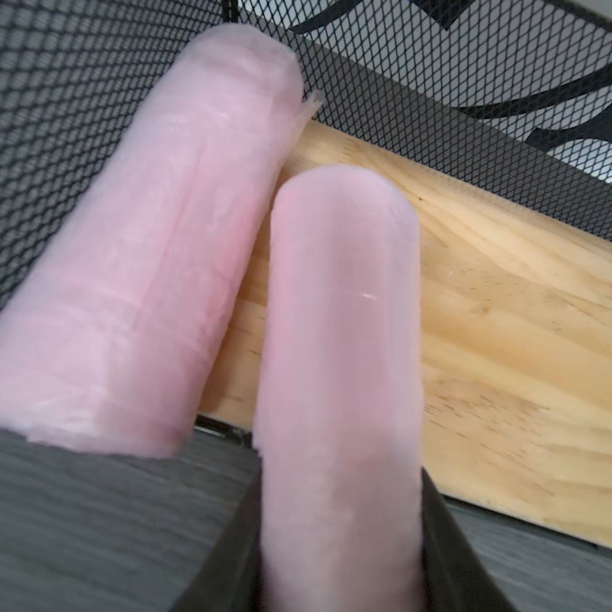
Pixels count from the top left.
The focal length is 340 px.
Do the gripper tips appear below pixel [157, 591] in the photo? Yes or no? no
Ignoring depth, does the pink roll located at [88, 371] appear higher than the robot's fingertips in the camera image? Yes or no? yes
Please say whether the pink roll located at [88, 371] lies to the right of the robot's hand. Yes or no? no
